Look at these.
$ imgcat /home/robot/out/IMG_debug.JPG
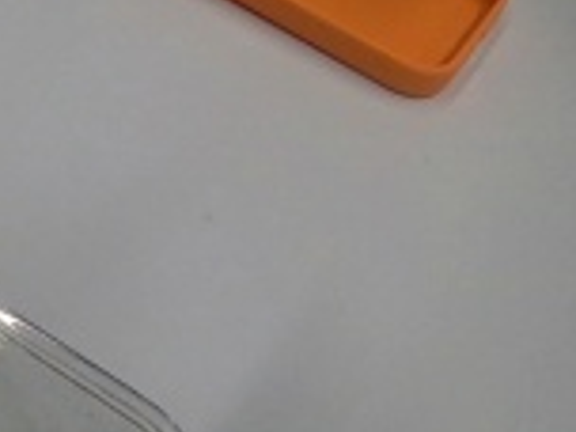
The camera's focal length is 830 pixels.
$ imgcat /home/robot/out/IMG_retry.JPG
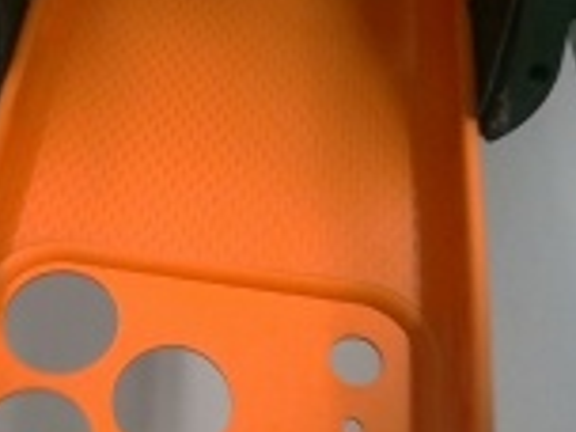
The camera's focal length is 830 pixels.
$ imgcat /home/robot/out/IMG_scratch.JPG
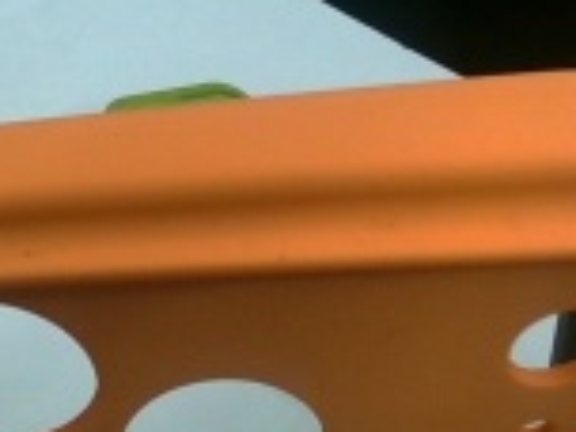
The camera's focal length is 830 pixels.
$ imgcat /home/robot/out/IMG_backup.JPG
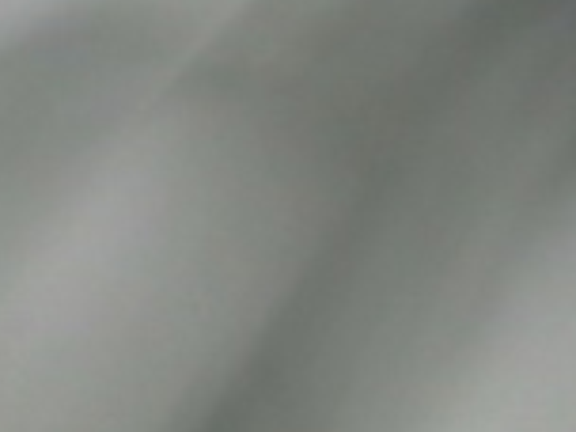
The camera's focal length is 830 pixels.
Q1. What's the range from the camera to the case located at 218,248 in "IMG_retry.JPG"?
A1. 12.8 cm

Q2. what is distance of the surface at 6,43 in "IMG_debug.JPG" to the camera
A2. 24.7 cm

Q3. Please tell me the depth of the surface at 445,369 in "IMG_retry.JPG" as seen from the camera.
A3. 12.0 cm

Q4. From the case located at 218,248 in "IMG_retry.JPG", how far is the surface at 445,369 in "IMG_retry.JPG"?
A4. 3.8 cm

